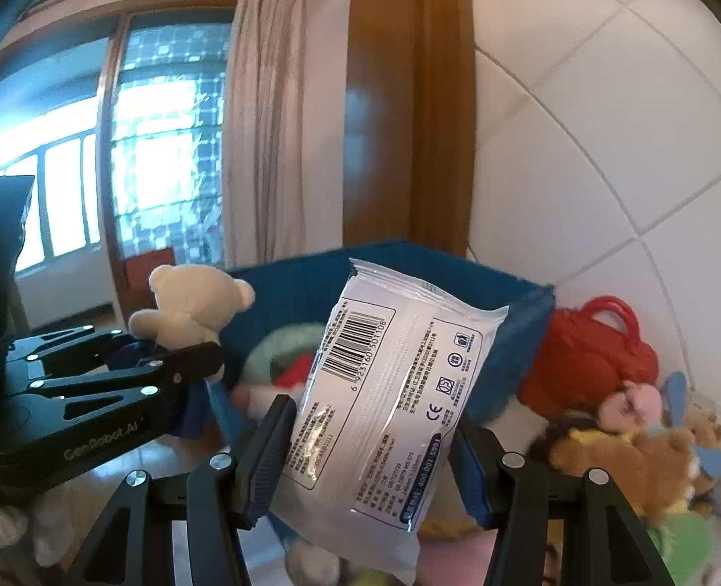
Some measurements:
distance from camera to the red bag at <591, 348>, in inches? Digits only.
17.9
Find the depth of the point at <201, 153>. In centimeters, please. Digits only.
133.5
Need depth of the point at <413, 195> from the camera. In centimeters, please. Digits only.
75.6
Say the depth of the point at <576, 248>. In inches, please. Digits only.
22.3
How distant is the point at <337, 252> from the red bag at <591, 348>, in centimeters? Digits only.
55.8
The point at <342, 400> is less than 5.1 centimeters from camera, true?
no
